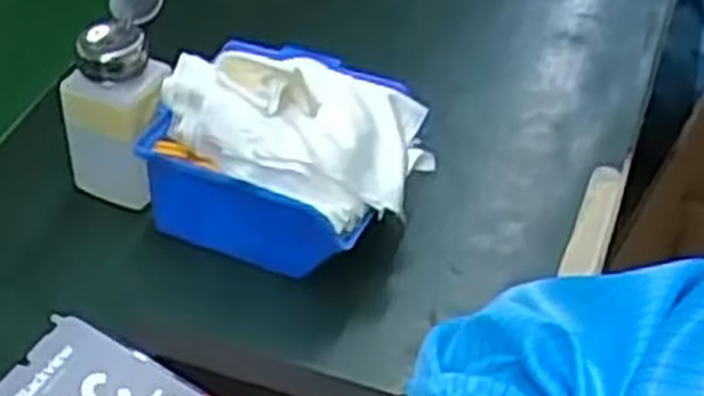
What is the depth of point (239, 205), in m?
0.548
